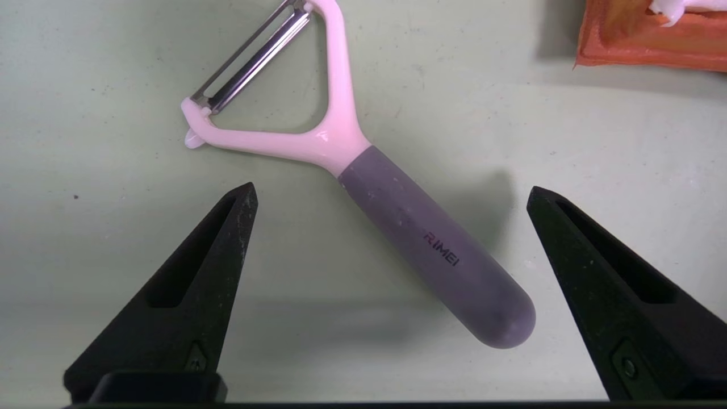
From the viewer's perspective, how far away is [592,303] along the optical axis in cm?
8.8

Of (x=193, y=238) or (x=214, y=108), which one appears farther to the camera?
(x=214, y=108)

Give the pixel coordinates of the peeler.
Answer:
(363, 187)

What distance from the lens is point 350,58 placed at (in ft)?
0.443

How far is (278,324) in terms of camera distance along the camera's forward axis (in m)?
0.138

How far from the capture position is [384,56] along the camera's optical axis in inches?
5.34

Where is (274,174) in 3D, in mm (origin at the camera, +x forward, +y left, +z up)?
(136, 33, 12)

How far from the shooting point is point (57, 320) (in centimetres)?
13.4

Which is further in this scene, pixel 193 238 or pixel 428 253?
pixel 428 253

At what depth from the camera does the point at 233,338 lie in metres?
0.138

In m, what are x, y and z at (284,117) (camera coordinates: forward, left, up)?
(0.135, 0.029, 0.033)

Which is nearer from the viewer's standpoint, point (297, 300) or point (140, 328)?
point (140, 328)

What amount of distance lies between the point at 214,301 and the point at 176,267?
0.012m

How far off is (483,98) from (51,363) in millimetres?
190

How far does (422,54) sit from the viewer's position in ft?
0.447

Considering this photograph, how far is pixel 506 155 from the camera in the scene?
140mm

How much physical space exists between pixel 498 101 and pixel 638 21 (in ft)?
0.150

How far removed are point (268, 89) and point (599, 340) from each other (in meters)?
0.127

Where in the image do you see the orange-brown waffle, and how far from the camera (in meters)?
[653,34], 0.109 meters
